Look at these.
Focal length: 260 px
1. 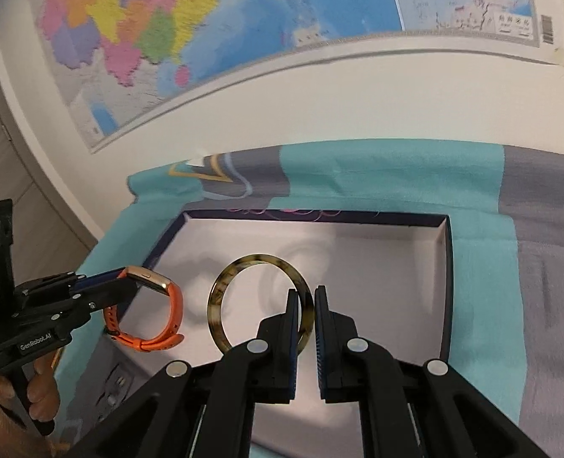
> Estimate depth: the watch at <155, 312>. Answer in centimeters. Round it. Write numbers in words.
twenty-five centimetres
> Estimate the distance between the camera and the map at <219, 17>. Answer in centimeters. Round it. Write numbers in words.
twenty-one centimetres
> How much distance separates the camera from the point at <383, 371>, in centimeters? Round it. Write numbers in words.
six centimetres
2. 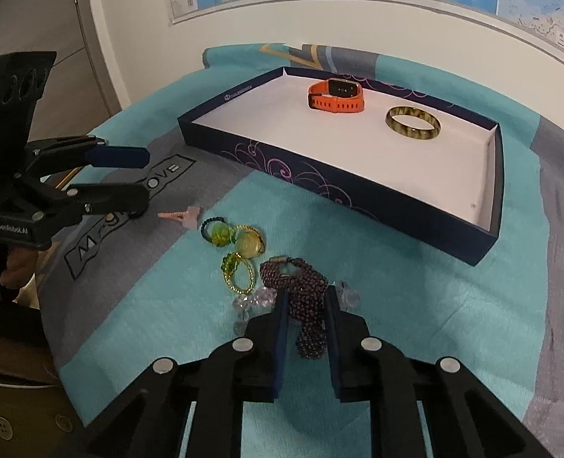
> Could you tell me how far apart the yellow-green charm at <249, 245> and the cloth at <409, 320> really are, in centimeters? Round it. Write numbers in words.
ten centimetres
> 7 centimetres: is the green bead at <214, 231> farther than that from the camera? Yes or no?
yes
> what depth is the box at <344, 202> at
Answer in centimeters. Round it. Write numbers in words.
seventeen centimetres
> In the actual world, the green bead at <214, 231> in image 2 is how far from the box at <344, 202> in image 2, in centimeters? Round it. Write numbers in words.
nine centimetres
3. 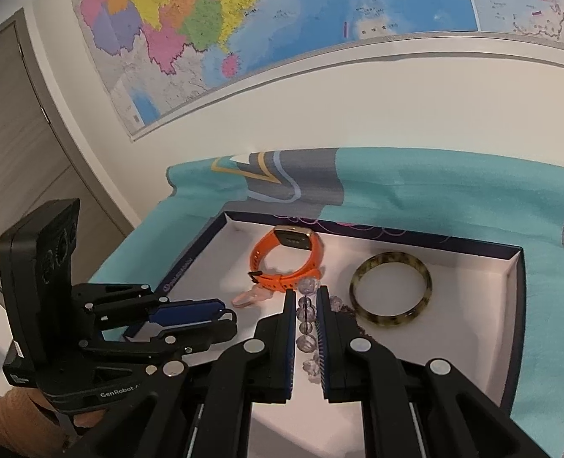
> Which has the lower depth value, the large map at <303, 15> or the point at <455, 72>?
the point at <455, 72>
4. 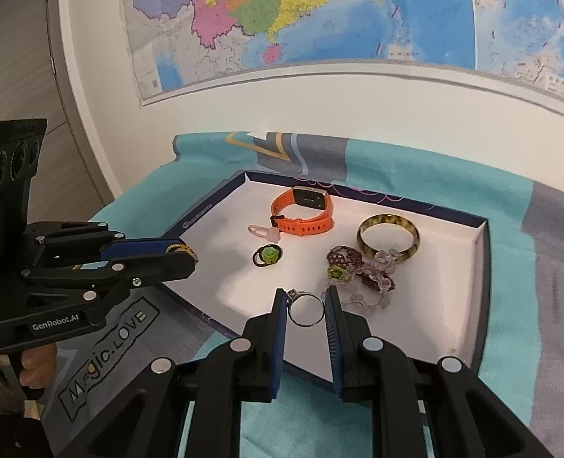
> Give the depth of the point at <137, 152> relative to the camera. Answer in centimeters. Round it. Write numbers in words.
eighty-two centimetres
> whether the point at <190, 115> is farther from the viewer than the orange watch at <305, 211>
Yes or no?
yes
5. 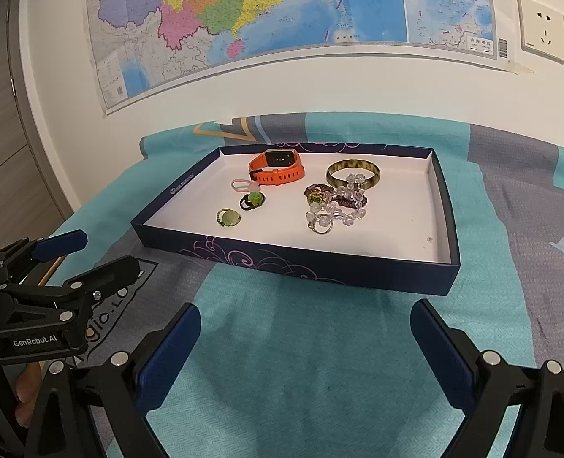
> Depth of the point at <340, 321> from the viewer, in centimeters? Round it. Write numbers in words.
fifteen centimetres
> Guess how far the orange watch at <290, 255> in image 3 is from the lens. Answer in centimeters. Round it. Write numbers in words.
twenty-four centimetres
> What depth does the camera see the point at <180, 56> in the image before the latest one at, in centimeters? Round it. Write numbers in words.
forty-three centimetres
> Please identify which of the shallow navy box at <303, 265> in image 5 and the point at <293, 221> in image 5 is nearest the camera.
the shallow navy box at <303, 265> in image 5
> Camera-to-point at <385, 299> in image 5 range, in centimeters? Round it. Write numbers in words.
sixteen centimetres
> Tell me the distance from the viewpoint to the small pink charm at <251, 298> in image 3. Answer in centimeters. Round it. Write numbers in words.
twenty-two centimetres
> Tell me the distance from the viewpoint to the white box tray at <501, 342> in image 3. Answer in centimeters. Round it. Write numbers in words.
eleven centimetres
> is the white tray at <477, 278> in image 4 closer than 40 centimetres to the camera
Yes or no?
yes
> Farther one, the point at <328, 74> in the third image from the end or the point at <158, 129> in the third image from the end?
the point at <158, 129> in the third image from the end
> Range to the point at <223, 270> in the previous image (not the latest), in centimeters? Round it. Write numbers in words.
twenty-five centimetres
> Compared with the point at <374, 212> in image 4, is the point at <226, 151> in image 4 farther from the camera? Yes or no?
yes
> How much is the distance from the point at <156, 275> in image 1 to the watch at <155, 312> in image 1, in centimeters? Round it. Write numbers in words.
eleven centimetres
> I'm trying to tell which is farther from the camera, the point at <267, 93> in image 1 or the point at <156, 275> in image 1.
the point at <267, 93> in image 1
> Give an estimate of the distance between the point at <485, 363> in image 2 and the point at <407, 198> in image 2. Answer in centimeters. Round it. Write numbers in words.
eleven centimetres
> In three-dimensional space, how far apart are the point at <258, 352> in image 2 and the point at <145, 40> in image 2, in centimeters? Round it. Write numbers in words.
one hundred seven centimetres
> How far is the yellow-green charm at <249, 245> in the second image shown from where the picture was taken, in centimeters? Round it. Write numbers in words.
sixteen centimetres
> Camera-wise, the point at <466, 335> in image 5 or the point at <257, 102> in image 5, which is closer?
the point at <466, 335> in image 5
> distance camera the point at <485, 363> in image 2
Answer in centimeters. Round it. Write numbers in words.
nine centimetres
